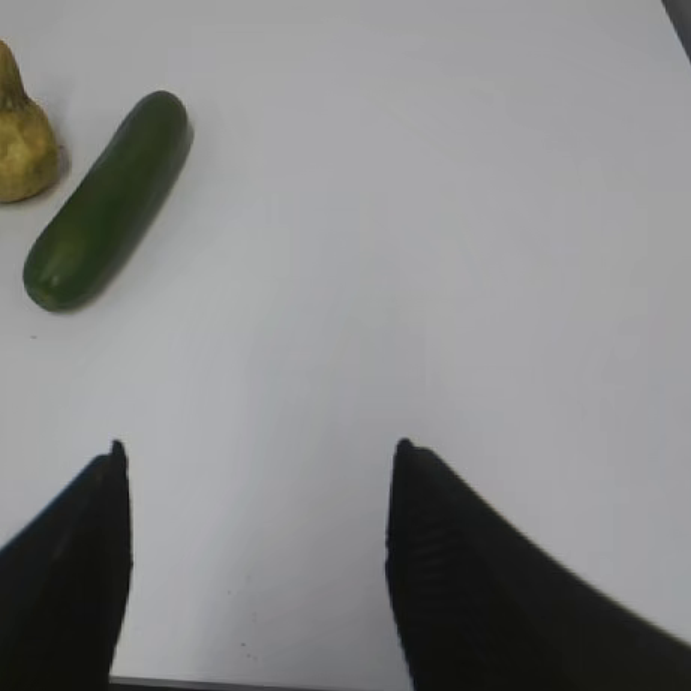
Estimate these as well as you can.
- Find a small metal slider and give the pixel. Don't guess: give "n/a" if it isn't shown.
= n/a
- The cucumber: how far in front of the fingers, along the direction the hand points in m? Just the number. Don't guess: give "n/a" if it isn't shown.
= 0.306
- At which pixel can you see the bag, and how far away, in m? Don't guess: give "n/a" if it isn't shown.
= n/a
